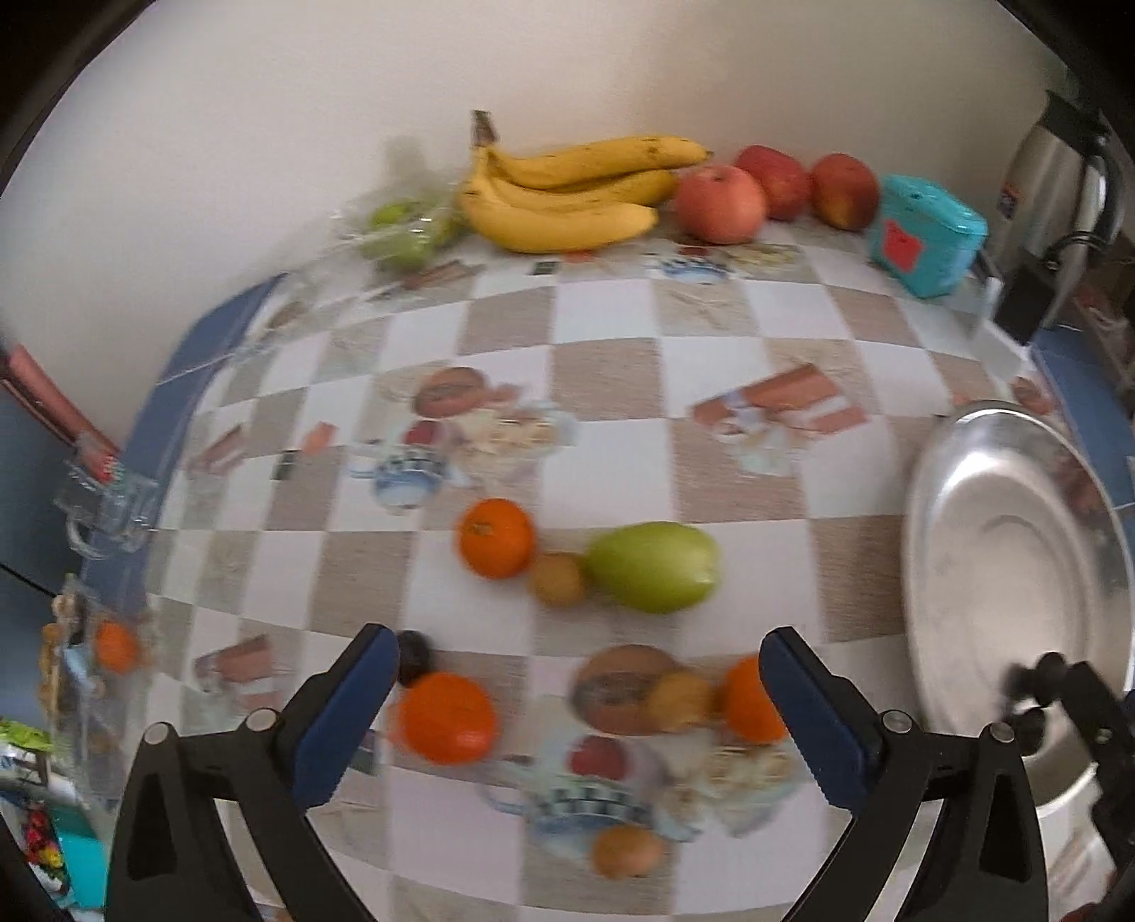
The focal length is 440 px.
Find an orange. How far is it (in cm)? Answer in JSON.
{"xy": [494, 532], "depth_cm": 18.3}
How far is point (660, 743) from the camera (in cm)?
15.9
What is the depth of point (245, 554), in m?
0.24
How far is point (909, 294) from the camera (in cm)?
24.9
